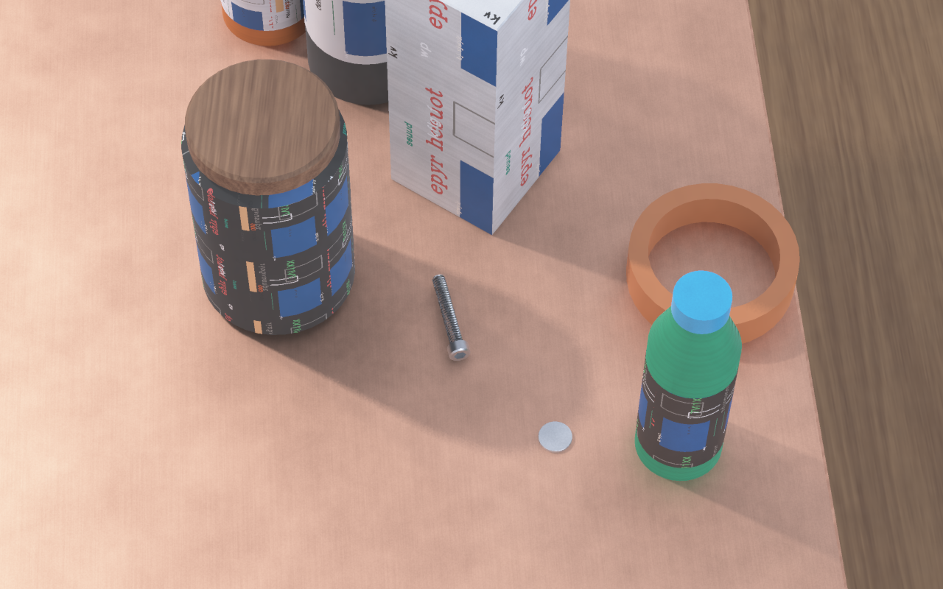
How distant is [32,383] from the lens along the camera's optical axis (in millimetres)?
1363

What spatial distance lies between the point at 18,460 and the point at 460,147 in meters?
0.30

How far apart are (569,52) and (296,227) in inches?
11.05

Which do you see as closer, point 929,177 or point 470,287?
point 470,287

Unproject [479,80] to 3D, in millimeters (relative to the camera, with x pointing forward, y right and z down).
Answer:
(1303, 5, -116)

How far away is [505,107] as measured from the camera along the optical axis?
132.9cm

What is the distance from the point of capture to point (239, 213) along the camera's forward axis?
1.27 metres

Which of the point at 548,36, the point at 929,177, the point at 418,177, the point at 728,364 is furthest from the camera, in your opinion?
the point at 929,177

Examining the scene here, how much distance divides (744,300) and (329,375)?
0.24m

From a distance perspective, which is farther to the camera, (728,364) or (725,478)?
(725,478)

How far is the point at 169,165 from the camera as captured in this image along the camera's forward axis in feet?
4.74

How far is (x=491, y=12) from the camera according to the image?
1264mm

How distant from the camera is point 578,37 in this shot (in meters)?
1.50

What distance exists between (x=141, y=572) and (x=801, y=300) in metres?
1.30

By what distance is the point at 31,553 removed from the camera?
51.40 inches

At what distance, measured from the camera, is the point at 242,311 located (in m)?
1.36

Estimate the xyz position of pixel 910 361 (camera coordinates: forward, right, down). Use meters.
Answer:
(2.450, 0.446, 0.068)
